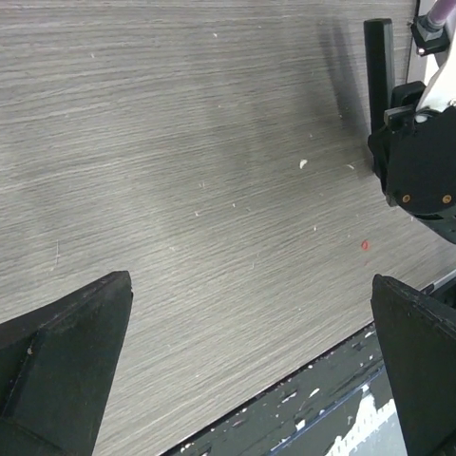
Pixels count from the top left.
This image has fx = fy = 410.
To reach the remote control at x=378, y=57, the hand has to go right.
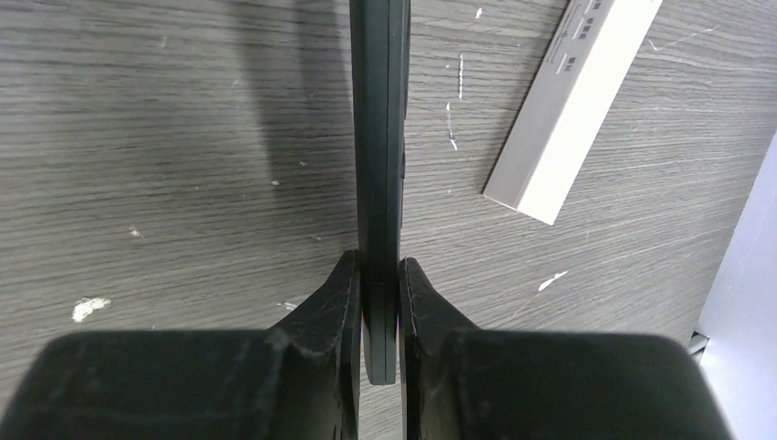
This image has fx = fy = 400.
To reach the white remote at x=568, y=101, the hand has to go right.
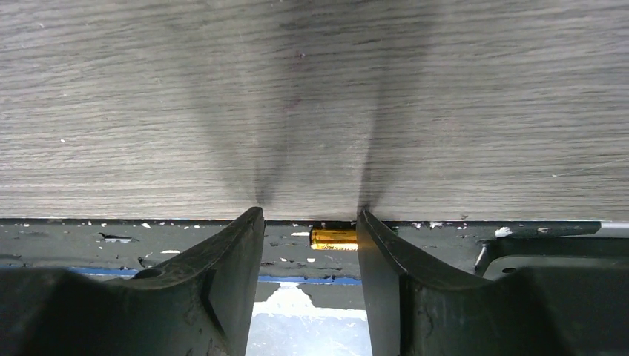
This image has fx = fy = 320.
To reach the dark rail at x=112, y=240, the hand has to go left.
